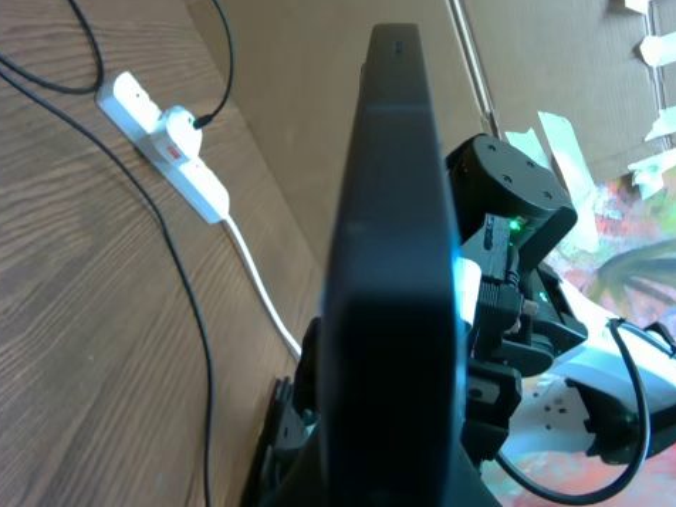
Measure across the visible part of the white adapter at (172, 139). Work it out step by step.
Physical size ≈ 20.1 cm
Edges: (114, 78), (229, 200)
Size in pixels = √((229 − 114)² + (200 − 78)²) = 168 px
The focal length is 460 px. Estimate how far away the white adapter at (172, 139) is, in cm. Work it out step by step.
Distance = focal length × physical size ÷ size in pixels = 460 × 20.1 ÷ 168 = 55.0 cm
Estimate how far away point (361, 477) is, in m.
0.056
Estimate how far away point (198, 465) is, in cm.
43.7
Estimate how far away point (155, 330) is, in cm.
44.6
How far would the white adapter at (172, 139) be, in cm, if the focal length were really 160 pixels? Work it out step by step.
Distance = focal length × physical size ÷ size in pixels = 160 × 20.1 ÷ 168 = 19.1 cm
